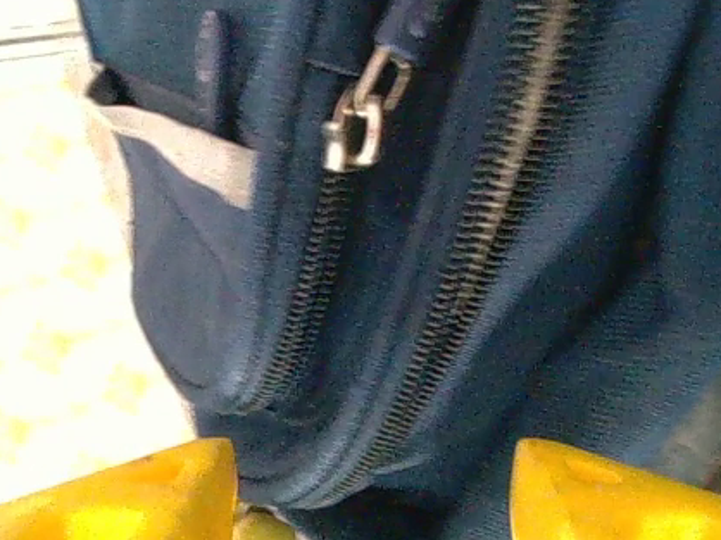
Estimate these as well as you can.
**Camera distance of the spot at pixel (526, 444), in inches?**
3.5 in, roughly.

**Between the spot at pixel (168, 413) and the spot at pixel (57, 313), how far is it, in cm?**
The distance is about 16.3 cm.

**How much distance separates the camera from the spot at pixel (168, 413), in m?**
Approximately 0.774 m.

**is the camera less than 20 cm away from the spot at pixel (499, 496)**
yes

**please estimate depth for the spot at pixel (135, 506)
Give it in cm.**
The spot at pixel (135, 506) sits about 7.4 cm away.

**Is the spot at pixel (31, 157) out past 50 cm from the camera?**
yes

